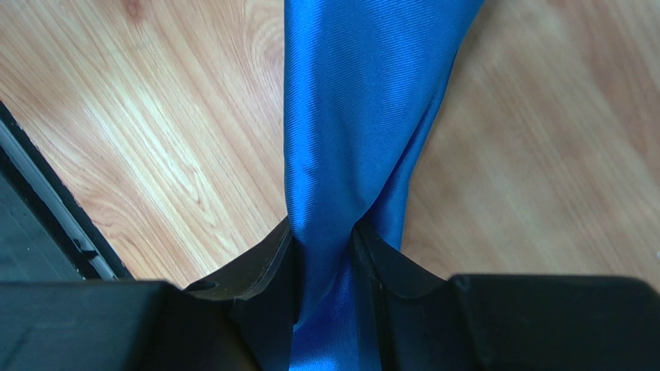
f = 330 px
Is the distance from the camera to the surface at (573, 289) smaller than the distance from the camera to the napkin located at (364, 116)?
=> yes
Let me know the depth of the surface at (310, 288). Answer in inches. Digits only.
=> 5.2
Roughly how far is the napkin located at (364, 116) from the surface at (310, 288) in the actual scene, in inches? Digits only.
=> 2.7
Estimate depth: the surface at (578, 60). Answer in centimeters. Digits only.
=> 11.6
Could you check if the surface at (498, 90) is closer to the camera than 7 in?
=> yes
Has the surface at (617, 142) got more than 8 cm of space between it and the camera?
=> yes
